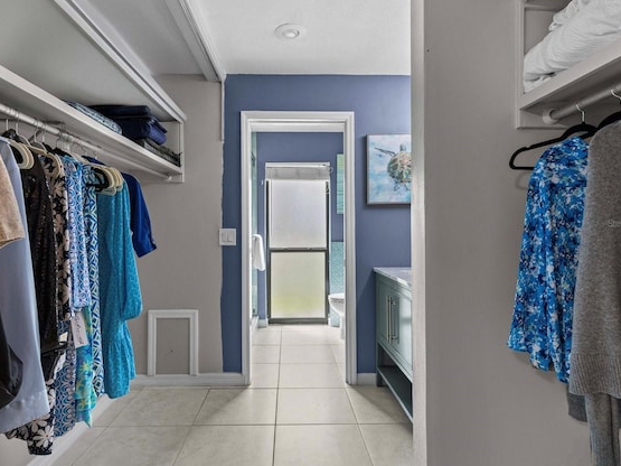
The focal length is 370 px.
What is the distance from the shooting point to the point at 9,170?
898 millimetres

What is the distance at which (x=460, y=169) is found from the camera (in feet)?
3.76

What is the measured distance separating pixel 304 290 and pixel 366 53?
294 centimetres

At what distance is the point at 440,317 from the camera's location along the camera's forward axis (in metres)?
1.14

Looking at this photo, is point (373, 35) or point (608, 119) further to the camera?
point (373, 35)

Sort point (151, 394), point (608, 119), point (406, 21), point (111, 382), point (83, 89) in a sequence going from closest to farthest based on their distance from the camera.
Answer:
point (608, 119), point (111, 382), point (83, 89), point (406, 21), point (151, 394)

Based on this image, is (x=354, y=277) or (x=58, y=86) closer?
(x=58, y=86)

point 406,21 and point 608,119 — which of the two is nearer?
point 608,119

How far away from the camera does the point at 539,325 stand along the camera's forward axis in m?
1.02

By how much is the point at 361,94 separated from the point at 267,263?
248 cm

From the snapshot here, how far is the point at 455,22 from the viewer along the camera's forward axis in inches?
44.8

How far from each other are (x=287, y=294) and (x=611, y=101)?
3870 mm

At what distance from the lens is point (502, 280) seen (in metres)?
1.16

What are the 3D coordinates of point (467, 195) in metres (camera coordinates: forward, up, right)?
(1.15, 0.12, 0.48)

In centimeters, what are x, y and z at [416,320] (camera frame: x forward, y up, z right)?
(120, -28, 33)

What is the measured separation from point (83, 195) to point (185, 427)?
5.02 feet

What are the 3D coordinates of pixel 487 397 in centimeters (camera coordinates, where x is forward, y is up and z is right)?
(116, -49, 53)

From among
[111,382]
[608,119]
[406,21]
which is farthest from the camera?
[406,21]

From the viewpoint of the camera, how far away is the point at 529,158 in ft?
3.82

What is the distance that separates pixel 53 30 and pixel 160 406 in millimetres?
2175

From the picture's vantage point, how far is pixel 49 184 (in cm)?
114

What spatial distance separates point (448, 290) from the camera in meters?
1.15

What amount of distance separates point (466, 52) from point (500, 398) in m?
1.06
